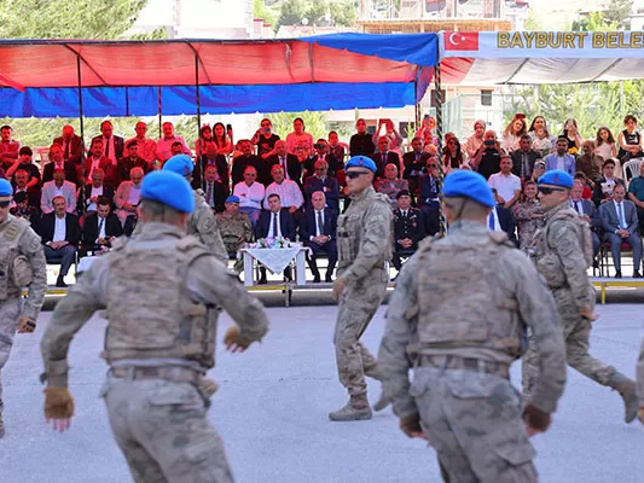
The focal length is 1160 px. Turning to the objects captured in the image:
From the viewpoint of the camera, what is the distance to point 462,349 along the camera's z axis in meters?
4.93

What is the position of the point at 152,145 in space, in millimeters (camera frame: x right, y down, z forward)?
(-2922, -1660, 19974)

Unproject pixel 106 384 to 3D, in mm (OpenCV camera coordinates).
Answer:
(-921, 613, 4945)

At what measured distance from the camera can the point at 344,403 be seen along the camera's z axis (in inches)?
380

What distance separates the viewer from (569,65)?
18.2 m

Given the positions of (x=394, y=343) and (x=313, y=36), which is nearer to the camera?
(x=394, y=343)

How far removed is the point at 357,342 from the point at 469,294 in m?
4.04

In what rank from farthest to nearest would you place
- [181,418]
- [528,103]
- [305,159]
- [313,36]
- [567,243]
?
[528,103] → [305,159] → [313,36] → [567,243] → [181,418]

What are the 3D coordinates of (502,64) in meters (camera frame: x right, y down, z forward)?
(2.77, -2.72, 17.94)

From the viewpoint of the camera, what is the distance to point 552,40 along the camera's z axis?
16157mm

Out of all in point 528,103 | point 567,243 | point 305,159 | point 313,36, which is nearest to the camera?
point 567,243

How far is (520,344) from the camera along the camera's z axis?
199 inches

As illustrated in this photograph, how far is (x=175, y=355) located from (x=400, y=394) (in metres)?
1.01

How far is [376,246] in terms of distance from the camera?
8663 mm

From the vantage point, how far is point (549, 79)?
1960 cm

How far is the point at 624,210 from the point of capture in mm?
17695

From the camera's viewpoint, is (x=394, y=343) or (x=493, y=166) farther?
(x=493, y=166)

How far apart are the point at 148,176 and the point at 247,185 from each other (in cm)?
1335

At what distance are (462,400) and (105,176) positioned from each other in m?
14.6

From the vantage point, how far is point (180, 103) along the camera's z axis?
22.7 m

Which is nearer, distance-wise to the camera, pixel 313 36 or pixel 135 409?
pixel 135 409

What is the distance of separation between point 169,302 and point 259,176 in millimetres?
14100

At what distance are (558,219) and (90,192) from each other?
11.9 meters
